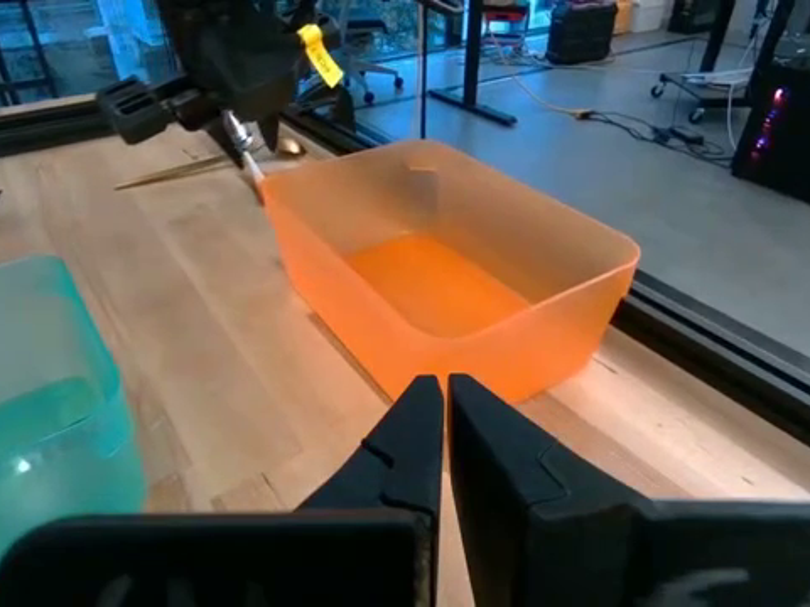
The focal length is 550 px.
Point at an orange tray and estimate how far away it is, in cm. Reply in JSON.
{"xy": [459, 277], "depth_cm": 35.6}
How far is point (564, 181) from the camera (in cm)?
251.8
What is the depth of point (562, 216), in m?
0.299
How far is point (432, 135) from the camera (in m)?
2.997
